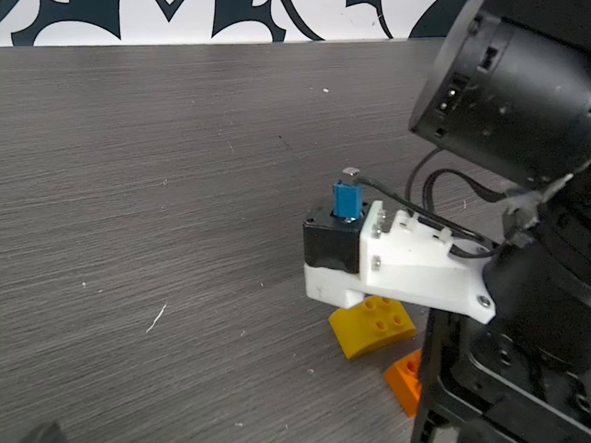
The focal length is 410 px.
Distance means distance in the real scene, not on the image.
The distance of pixel [433, 344] from pixel [294, 136] is about 30.3 cm.
Pixel [43, 424] lies at roughly 21.8 cm from the camera.
Relative to pixel [365, 210], pixel [294, 136] is further back by 24.5 cm.
Comparing pixel [353, 0] and pixel [440, 84], the smaller distance from the camera belongs to pixel [440, 84].
Relative to the camera, pixel [433, 344] sits at a depth of 20.6 cm.
Pixel [81, 14] and pixel [440, 84] sit about 47.8 cm from each other.
The picture puts pixel [81, 14] at a depth of 45.9 cm.
